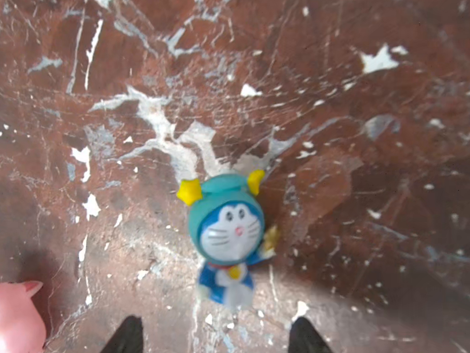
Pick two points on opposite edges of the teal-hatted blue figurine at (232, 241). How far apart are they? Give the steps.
Actual size: about 5.4 cm
Edges: (218, 175), (247, 306)
Size in pixels = sqrt((247 - 218)^2 + (306 - 175)^2) = 134 px
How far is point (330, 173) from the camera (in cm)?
12.4
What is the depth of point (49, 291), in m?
0.168
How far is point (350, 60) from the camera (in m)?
0.119
